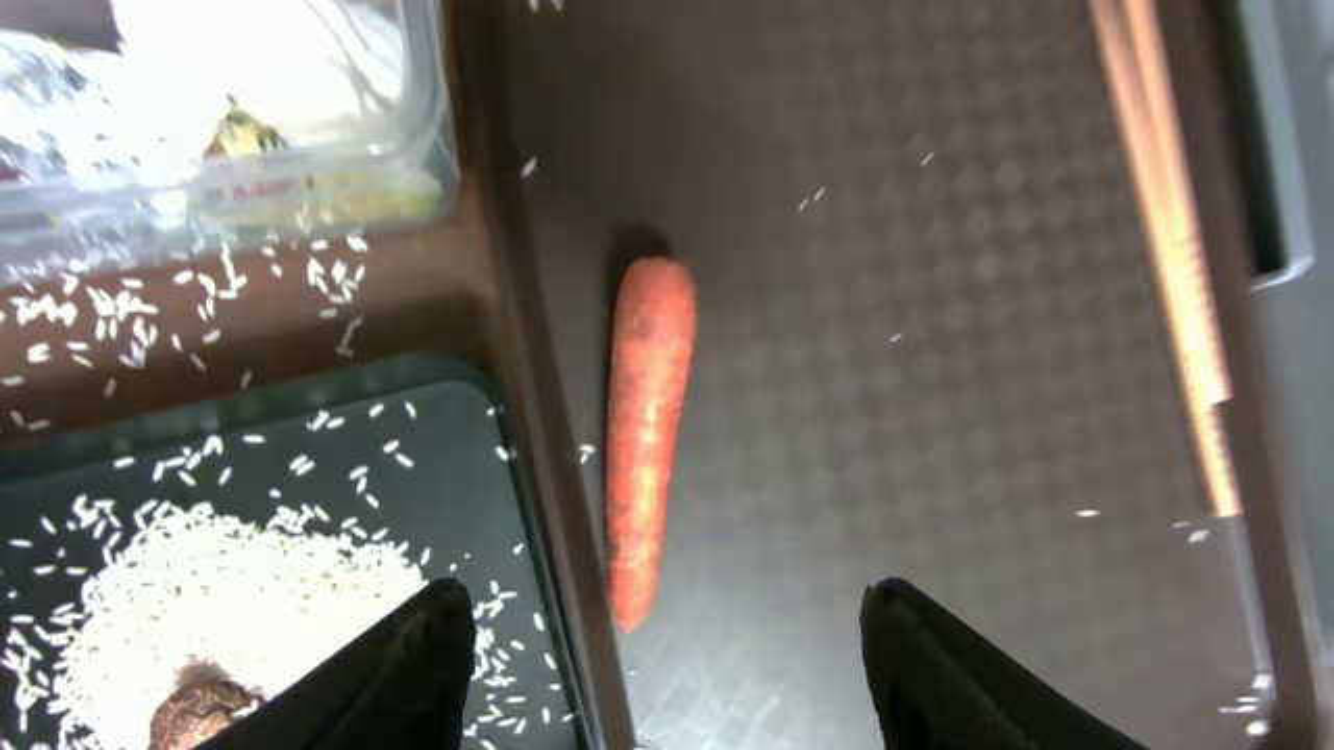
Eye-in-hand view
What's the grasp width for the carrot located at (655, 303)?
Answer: around 0.024 metres
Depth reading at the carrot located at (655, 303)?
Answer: around 0.232 metres
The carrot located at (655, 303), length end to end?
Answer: around 0.135 metres
